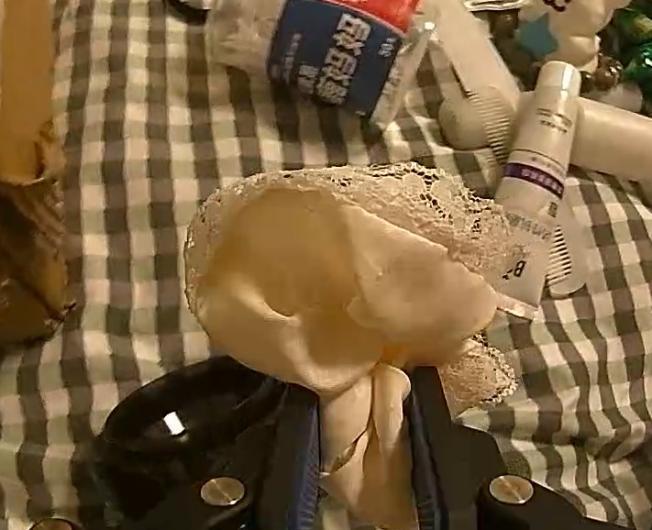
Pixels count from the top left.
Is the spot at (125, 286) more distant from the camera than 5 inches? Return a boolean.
true

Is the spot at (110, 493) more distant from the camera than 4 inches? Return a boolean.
true

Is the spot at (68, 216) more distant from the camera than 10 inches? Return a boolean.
false

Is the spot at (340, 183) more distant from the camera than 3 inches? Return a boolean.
true

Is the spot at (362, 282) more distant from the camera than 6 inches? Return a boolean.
false

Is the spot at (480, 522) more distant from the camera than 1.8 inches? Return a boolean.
true

